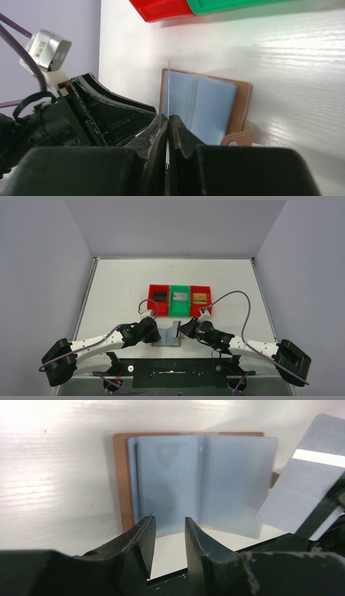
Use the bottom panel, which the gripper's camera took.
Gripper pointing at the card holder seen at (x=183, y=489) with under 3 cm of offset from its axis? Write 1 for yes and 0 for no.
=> 1
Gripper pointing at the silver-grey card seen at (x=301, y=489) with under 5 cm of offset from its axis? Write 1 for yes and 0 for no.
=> 0
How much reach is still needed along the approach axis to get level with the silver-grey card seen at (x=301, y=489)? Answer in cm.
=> ~0.8 cm
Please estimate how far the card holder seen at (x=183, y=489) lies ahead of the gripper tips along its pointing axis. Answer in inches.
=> ~1.4 in
